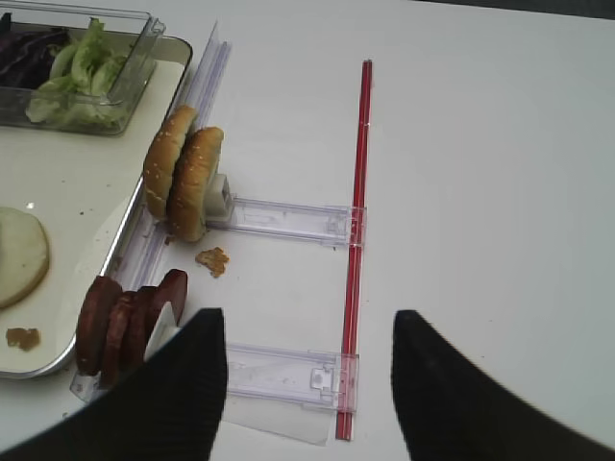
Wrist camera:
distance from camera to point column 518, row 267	0.388 m
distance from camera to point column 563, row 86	0.521 m
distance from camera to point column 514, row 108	0.499 m
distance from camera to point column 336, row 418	0.314 m
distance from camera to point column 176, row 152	0.323 m
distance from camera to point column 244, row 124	0.469 m
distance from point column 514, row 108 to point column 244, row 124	0.284 m
